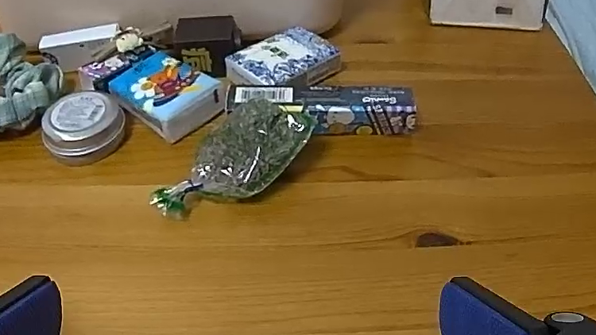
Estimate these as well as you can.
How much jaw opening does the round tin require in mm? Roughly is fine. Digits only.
52
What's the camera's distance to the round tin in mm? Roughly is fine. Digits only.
347
